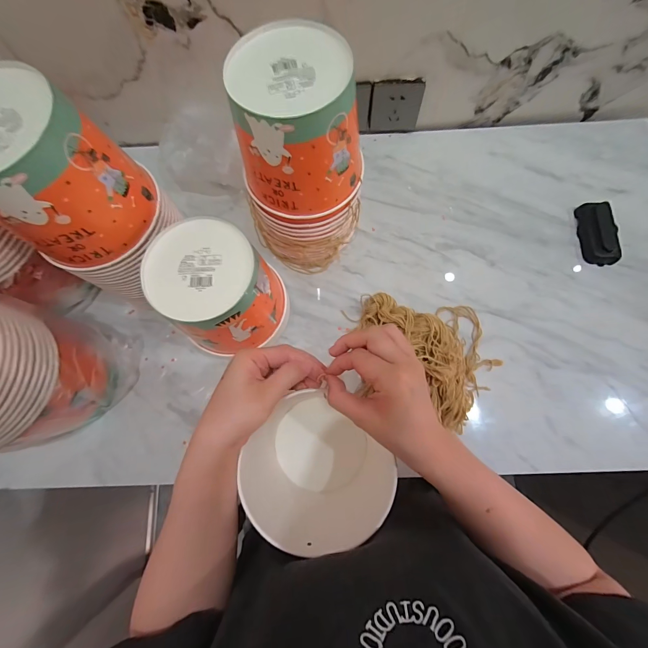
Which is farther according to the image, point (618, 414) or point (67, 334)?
point (618, 414)

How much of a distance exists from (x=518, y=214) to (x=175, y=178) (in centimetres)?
59.5

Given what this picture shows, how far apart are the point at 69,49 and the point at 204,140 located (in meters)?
0.22

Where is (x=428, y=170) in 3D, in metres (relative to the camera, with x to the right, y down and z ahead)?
(0.188, -0.277, 0.568)

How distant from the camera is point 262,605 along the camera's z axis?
0.835 ft

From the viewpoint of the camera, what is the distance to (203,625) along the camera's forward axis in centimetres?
27.6

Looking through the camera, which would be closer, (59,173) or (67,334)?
(59,173)

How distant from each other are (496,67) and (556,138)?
188 millimetres

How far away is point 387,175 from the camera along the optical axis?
56.9 centimetres

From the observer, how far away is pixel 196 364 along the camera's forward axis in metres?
0.49

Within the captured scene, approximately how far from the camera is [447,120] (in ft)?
1.92

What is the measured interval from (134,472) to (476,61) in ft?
2.64

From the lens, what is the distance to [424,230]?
0.54 meters

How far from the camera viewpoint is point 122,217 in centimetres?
35.0

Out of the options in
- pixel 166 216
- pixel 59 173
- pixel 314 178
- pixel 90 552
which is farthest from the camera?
pixel 90 552

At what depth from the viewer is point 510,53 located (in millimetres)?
480

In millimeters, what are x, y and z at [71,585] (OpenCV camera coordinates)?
(-521, 541, 652)

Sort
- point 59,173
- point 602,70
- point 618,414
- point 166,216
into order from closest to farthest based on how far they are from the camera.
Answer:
point 59,173 → point 166,216 → point 618,414 → point 602,70

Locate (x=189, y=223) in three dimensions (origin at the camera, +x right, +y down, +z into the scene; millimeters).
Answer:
(-159, -119, 372)

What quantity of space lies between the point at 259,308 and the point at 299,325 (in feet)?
0.39

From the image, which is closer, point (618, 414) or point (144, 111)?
point (618, 414)

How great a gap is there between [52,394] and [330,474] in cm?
35.5

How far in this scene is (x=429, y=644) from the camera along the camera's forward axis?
199mm
